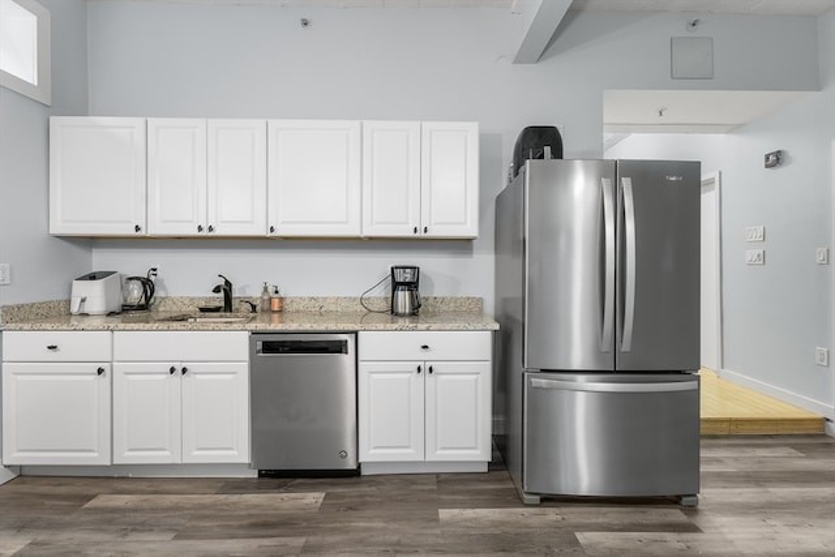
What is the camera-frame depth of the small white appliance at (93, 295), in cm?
312.9
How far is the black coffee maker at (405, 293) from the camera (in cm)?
324.0
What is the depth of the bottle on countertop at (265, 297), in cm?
340.0
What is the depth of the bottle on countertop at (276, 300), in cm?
340.0
